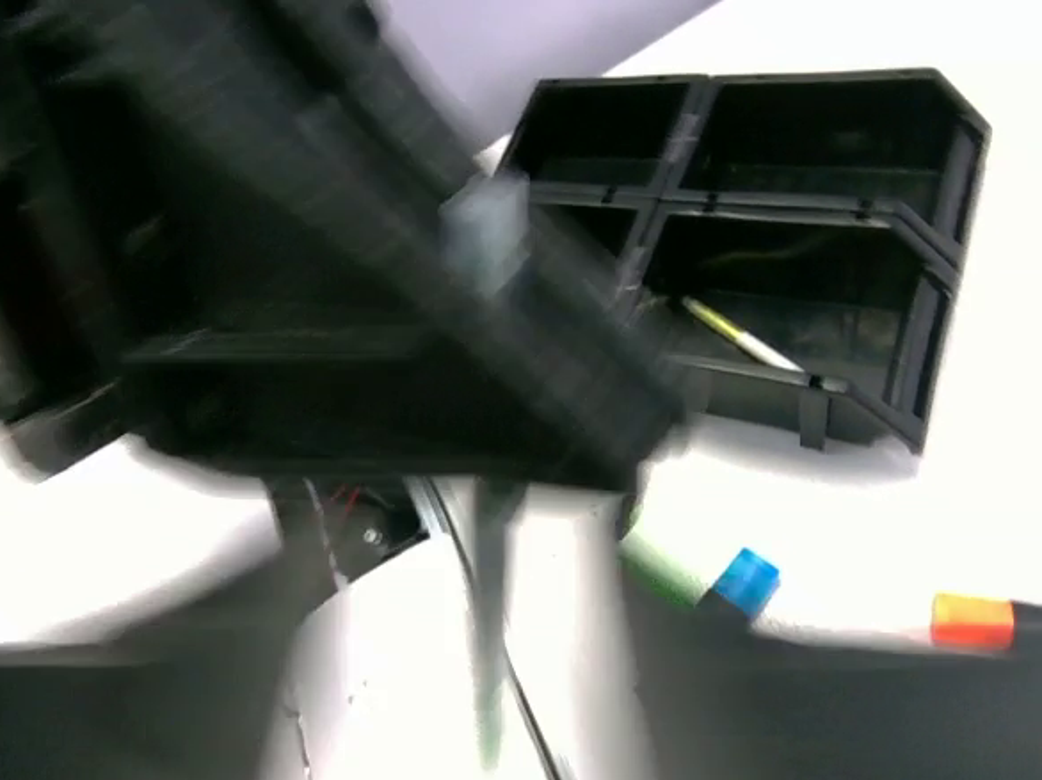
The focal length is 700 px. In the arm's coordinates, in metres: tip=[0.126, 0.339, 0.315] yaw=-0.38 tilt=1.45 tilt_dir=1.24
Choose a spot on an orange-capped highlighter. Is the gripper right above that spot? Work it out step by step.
Orange-capped highlighter: pixel (964, 622)
Where the gripper would land: (461, 510)
Error right in the image: about 0.147 m
Error up in the image: about 0.037 m, ignoring height (the point only appears below the landing spot because of the viewpoint)
Image right, in the arm's axes = (cos(yaw), sin(yaw)) = (cos(-0.38), sin(-0.38)) = (0.929, -0.371)
Image up, in the arm's axes = (-sin(yaw), cos(yaw)) = (0.371, 0.929)
Move = error right * image right + error up * image up = 0.147 * (0.929, -0.371) + 0.037 * (0.371, 0.929) = (0.150, -0.020) m
Goal = tip + move = (0.126, 0.339) + (0.150, -0.020) = (0.276, 0.319) m
Length of the move = sqrt(0.150^2 + (-0.020)^2) = 0.151 m
Lined up (within 0.02 m)? 0.151 >= 0.02, so no
